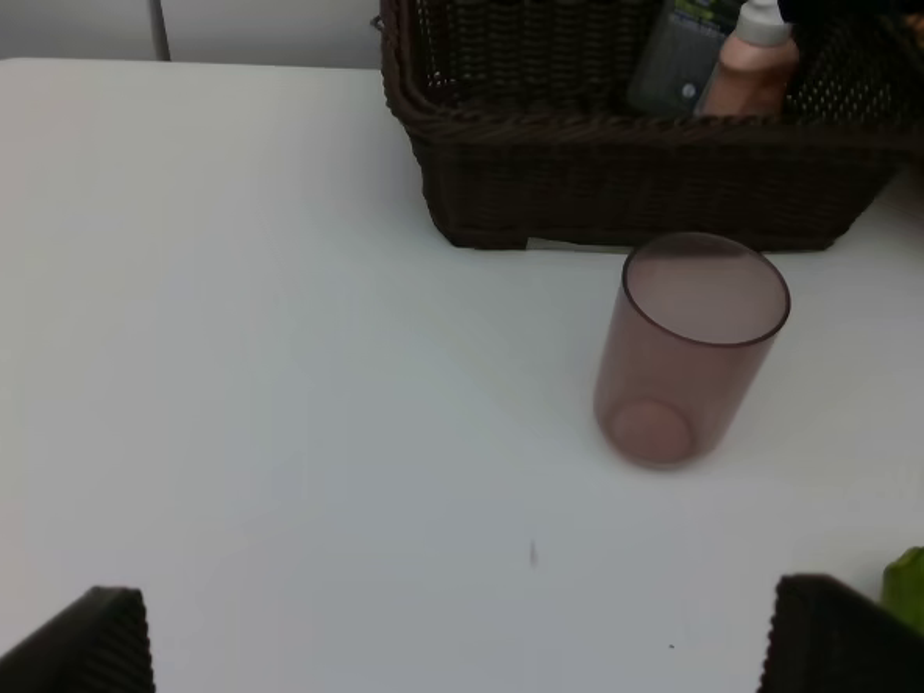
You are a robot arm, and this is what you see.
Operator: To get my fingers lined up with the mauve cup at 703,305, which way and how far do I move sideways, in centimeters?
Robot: My estimate is 11.9 cm to the right.
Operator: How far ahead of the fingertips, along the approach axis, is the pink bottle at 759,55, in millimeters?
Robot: About 414 mm, forward only.
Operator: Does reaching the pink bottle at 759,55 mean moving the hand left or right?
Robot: Going by the photo, right.
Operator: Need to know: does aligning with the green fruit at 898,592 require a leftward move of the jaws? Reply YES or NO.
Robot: NO
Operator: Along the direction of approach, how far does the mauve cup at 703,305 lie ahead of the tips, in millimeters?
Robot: Roughly 300 mm.
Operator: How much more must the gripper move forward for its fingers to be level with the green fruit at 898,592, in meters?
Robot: 0.220 m or so.
